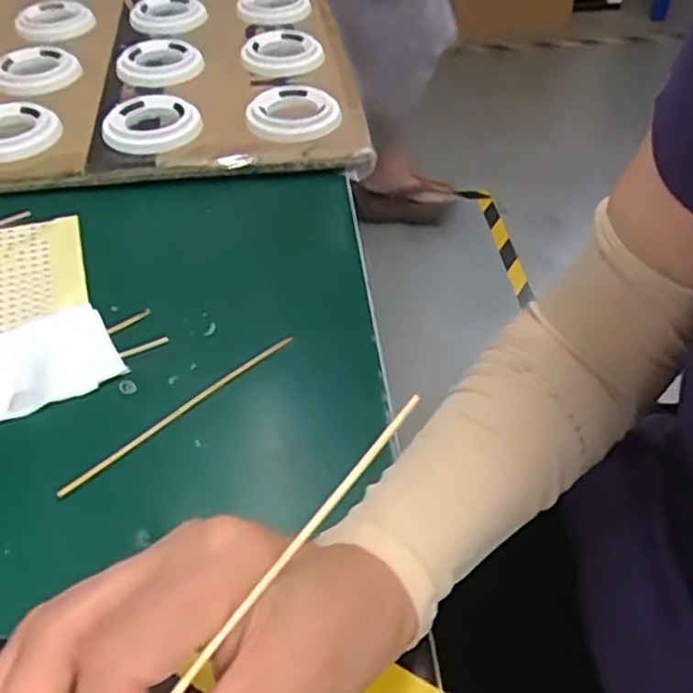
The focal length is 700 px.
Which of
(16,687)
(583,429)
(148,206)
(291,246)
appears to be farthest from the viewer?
(291,246)

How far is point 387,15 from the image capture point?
1317 mm

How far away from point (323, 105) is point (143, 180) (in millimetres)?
149

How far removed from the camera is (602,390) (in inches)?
13.18

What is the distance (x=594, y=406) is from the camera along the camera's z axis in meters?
0.332

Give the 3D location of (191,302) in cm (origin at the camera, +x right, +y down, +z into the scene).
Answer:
(-13.3, -3.7, 60.2)

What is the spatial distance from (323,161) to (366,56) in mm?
851

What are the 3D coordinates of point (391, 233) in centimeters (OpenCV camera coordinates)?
(11.9, -29.8, 185.0)

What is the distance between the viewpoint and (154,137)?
0.522 m

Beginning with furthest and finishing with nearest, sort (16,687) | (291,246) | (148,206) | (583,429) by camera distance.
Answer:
(291,246) → (148,206) → (583,429) → (16,687)

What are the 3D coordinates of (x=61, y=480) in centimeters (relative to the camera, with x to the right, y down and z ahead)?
(-13.3, 6.3, 32.8)

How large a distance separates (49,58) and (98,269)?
10.46 inches

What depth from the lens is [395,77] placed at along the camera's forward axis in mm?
1381

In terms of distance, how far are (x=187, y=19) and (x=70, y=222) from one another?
0.364 metres

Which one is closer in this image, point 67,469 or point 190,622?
point 190,622

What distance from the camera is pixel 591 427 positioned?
332 millimetres

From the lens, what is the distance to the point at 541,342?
13.33 inches

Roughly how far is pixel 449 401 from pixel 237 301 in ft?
1.146

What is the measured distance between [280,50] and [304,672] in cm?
57.2

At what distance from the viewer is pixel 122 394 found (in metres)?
0.369

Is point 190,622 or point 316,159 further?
point 316,159

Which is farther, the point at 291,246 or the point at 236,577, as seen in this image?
the point at 291,246

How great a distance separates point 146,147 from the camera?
517mm
